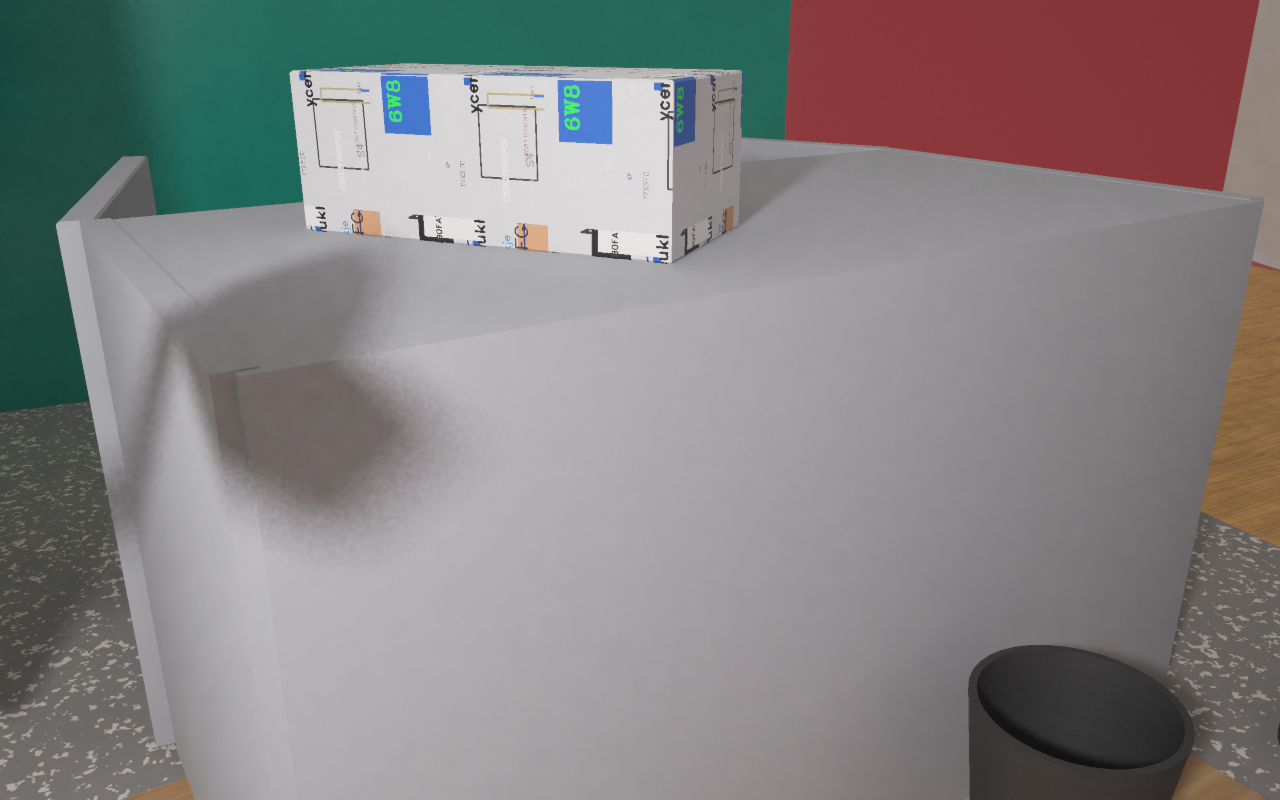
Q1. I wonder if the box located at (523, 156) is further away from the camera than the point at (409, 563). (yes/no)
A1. Yes

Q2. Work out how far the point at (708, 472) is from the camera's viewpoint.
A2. 0.318 metres

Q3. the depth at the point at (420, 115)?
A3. 0.354 metres

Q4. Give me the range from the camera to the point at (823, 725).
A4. 0.388 metres

